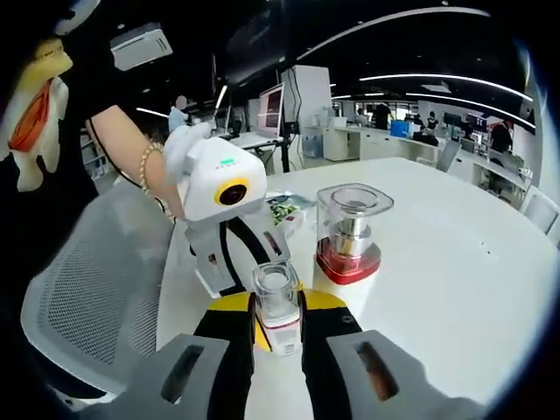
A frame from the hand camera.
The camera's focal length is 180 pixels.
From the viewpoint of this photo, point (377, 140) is 237.4 cm away.
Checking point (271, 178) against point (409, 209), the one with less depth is point (409, 209).
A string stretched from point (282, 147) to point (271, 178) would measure 30.2 cm.
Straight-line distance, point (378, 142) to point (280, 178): 243.3 cm.
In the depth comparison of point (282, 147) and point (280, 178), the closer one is point (280, 178).
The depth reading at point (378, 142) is 236.1 cm.
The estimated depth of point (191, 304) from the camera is 21.8 cm.
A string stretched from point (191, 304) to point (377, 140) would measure 296.6 cm.
